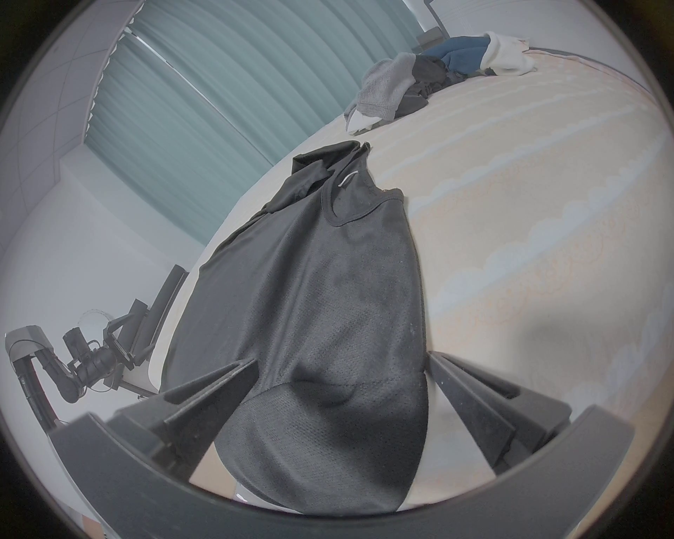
Q1. I want to know how far point [474, 246] is from the camera.
A1. About 0.088 meters

Q2. Am I right that point [411, 421] is closer to the camera than point [372, 363], or not?
A2. Yes

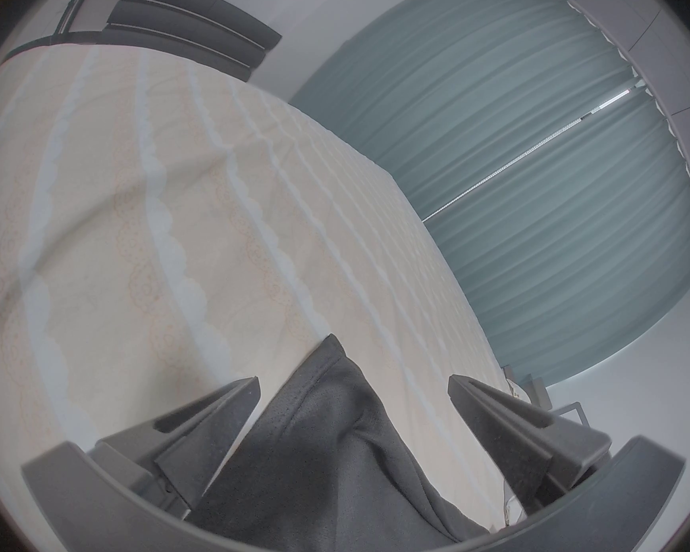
Q3. I want to know how far point [474, 209] is from the camera.
A3. About 1.174 meters

Q4. Am I right that point [436, 112] is closer to the camera than point [371, 333], or not?
A4. No

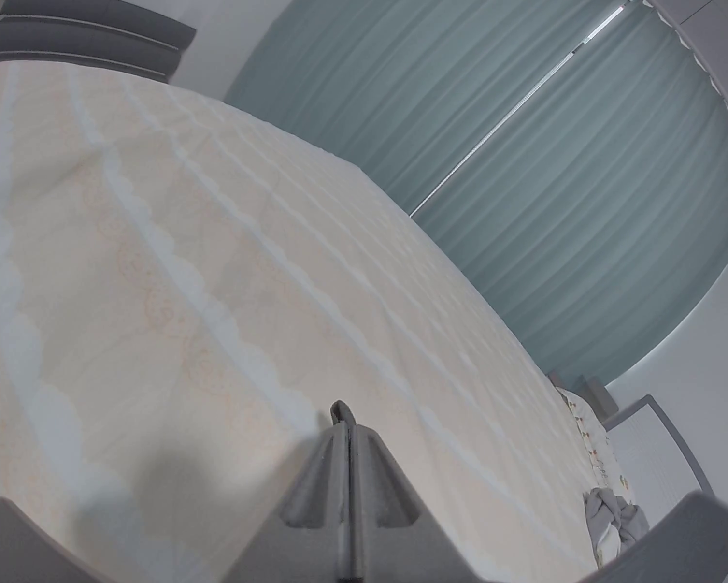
Q5. I want to know how far point [497, 471] is from the camera.
A5. About 0.183 meters

Q6. Am I right that point [138, 313] is closer to the camera than point [467, 135], or not?
A6. Yes

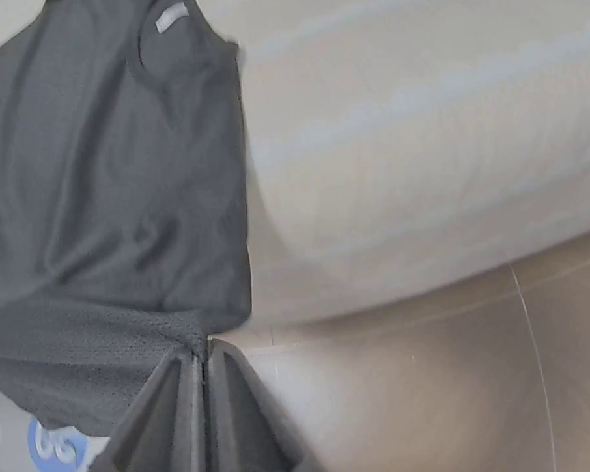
Q7. I want to know how far point [497, 230] is from the camera.
A7. About 0.231 meters

Q8. Am I right that point [105, 45] is closer to the camera than point [342, 40], or not?
A8. No

